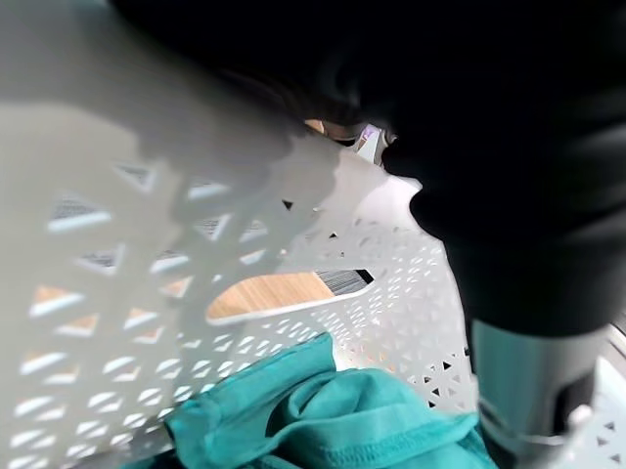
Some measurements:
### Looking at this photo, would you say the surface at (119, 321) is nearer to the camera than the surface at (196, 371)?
Yes

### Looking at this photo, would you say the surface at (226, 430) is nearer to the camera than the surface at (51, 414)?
No

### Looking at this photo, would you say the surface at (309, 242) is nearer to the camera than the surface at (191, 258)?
No

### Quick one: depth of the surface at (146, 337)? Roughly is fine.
83 millimeters

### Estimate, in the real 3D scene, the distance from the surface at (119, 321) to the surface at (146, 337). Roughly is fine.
12 millimeters

